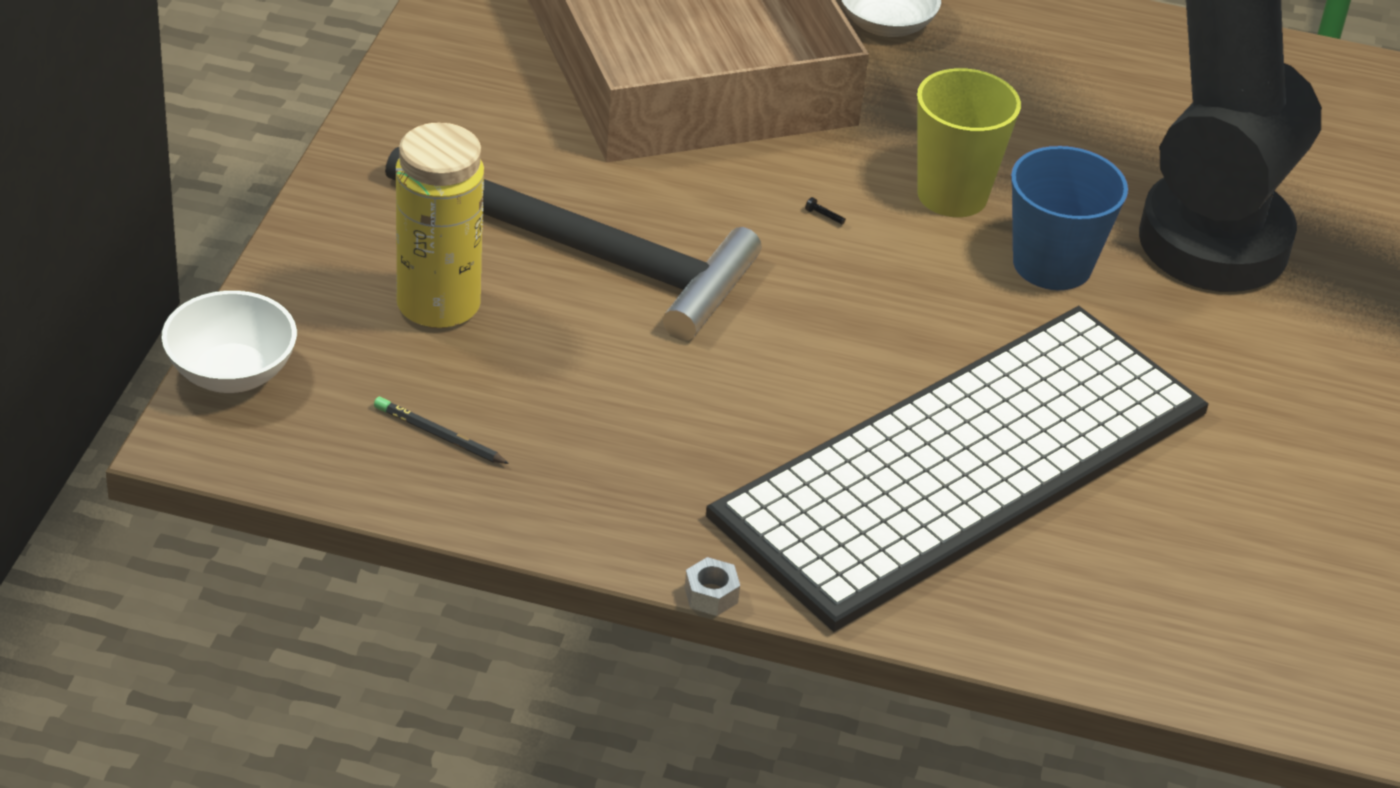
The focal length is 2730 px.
**Question:** Length of the straight line joining the bolt at pixel column 823, row 210 and the bowl at pixel column 229, row 340? Measure in cm. Just the number.
**Answer:** 46

**Question:** Length of the straight line joining point column 15, row 631 and the cup at pixel column 1063, row 214? Measure in cm. Just the number.
**Answer:** 109

**Question:** Length of the straight line joining point column 941, row 440 and point column 1238, row 65? Measure in cm. Just the number.
**Answer:** 35

**Question:** Length of the straight line joining point column 1190, row 226 and point column 680, row 61? Measure in cm. Just the number.
**Answer:** 44

**Question:** Length of the straight line joining point column 1073, row 482 and point column 427, row 275? Measure in cm. Just the number.
**Answer:** 47

**Question:** In this picture, how far from the camera is point column 15, row 631? Measure in cm. Just the number.
**Answer:** 253

**Question:** Please report the distance between the lens and the bolt at pixel column 823, row 210. Measure in cm. Just the number.
**Answer:** 208

